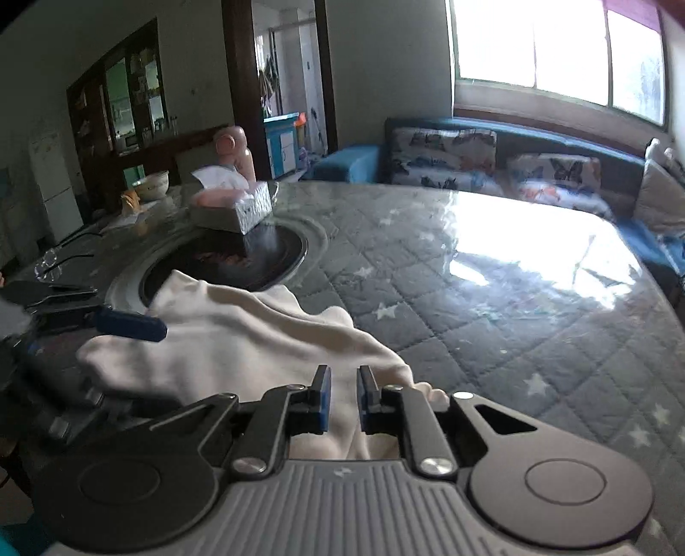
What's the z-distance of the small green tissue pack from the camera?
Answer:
I can't spot any small green tissue pack.
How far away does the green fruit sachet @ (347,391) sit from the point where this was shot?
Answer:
There isn't a green fruit sachet in this view.
What depth does the camera see pixel (234,226) at?
Answer:
46.7 cm
What's the distance to pixel (256,255) from the camera position?
Answer:
40.8 cm
Where in the image do you see the inset, and how far from the camera (in cm)?
Answer:
(265,252), 41.2 cm
